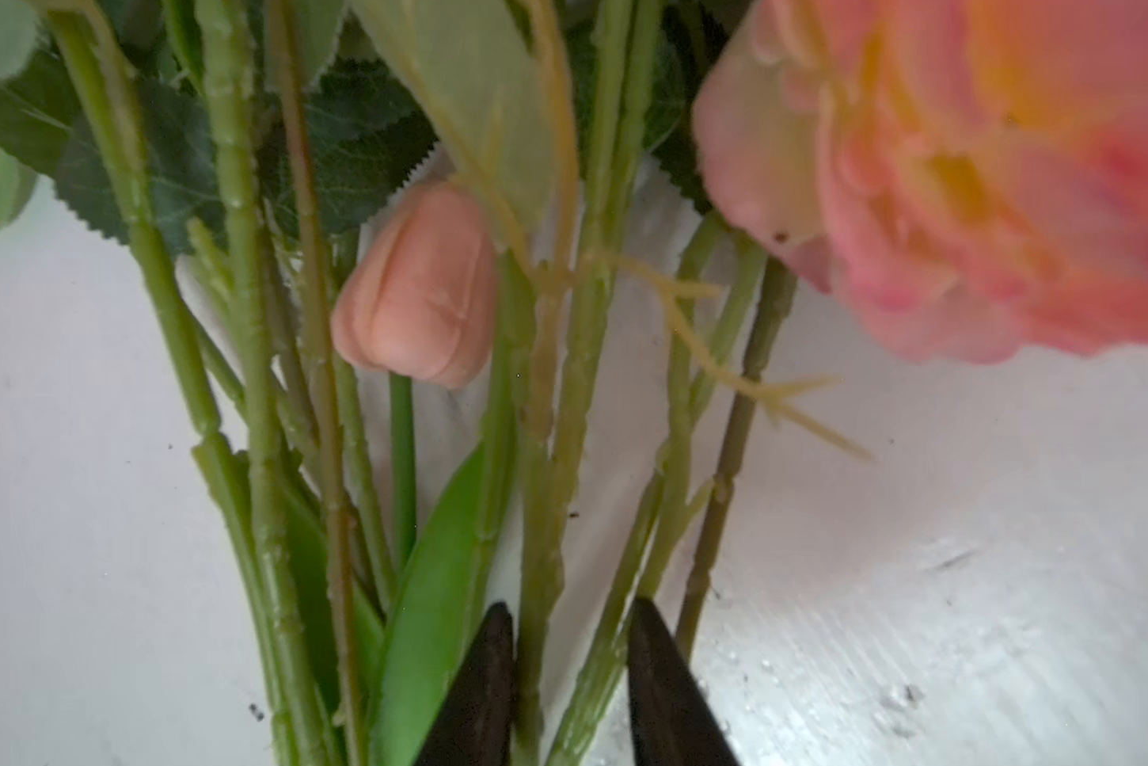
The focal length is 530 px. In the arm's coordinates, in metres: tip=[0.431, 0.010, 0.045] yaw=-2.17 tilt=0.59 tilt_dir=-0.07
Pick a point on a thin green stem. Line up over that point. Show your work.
Thin green stem: pixel (404, 451)
Where the gripper would land: (597, 564)
Offset right in the picture ≈ -0.049 m
Offset up in the picture ≈ 0.022 m
Picture right, in the arm's axes = (cos(yaw), sin(yaw)) = (cos(-2.17), sin(-2.17)) = (-0.564, -0.826)
Picture up, in the arm's axes = (-sin(yaw), cos(yaw)) = (0.826, -0.564)
Move = offset right × picture right + offset up × picture up = -0.049 × (-0.564, -0.826) + 0.022 × (0.826, -0.564) = (0.046, 0.028) m
New position = tip + move = (0.431, 0.010) + (0.046, 0.028) = (0.477, 0.038) m
Distance to move = √(0.046² + 0.028²) = 0.054 m
Lined up before the move (within 0.02 m)? 0.054 ≥ 0.02, so no
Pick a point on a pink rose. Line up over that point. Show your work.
Pink rose: pixel (1022, 115)
Where the gripper would land: (597, 564)
Offset right in the picture ≈ 0.055 m
Offset up in the picture ≈ 0.065 m
Picture right, in the arm's axes = (cos(yaw), sin(yaw)) = (cos(-2.17), sin(-2.17)) = (-0.564, -0.826)
Picture up, in the arm's axes = (-sin(yaw), cos(yaw)) = (0.826, -0.564)
Move = offset right × picture right + offset up × picture up = 0.055 × (-0.564, -0.826) + 0.065 × (0.826, -0.564) = (0.023, -0.082) m
New position = tip + move = (0.431, 0.010) + (0.023, -0.082) = (0.454, -0.072) m
Distance to move = √(0.023² + (-0.082)²) = 0.085 m
Lined up before the move (within 0.02 m)? 0.085 ≥ 0.02, so no
